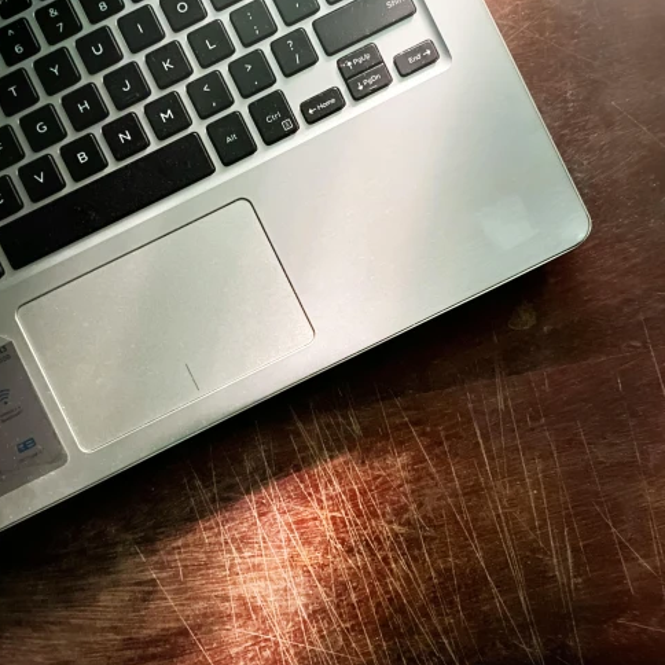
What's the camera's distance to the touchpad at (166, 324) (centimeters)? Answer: 48.4 centimeters.
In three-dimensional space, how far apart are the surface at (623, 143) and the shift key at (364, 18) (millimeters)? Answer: 126 millimeters.
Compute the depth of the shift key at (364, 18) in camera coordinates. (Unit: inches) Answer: 18.4 inches.
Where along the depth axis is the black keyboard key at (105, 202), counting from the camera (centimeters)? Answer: 48.0 centimeters.
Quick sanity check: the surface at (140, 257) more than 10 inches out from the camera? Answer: Yes.
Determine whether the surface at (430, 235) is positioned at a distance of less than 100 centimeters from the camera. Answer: Yes.
